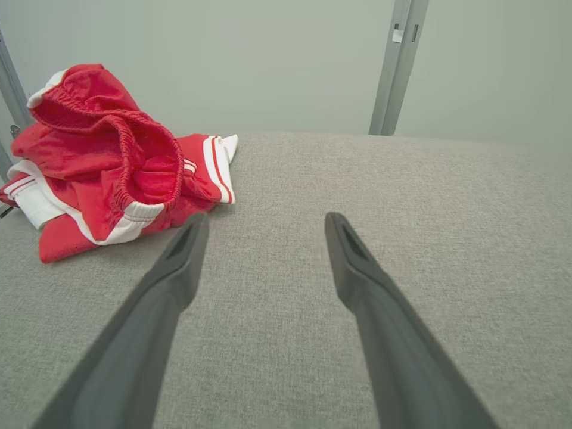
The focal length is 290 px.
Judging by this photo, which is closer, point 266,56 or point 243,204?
point 243,204

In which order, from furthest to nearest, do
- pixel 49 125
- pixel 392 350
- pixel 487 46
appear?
pixel 487 46 > pixel 49 125 > pixel 392 350

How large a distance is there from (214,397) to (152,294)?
0.130 m

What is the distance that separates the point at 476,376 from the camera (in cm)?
18.3

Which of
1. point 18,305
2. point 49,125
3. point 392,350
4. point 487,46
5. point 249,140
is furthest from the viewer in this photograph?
point 487,46

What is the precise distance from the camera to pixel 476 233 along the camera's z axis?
27.2cm

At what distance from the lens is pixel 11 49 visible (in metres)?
0.666

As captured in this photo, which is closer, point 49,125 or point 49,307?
point 49,307

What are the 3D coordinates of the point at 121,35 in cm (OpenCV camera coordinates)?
(-40.2, -44.1, 65.3)

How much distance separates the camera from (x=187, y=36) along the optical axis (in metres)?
0.656

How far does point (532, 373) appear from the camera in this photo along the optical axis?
7.30 inches

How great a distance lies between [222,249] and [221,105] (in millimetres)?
612

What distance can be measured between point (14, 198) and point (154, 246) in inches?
6.63

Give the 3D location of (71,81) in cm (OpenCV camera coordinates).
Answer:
(-19.1, -11.9, 23.6)

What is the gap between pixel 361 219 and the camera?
11.06 inches

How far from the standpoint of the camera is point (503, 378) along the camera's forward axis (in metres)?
0.183

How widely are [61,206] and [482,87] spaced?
0.884 metres

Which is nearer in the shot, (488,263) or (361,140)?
(488,263)

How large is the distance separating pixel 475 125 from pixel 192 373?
34.64 inches

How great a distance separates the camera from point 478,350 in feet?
0.635

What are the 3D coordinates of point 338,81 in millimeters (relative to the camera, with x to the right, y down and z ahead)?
(129, -327, 713)

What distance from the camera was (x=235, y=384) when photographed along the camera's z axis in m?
0.172

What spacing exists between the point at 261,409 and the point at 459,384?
14.0 cm
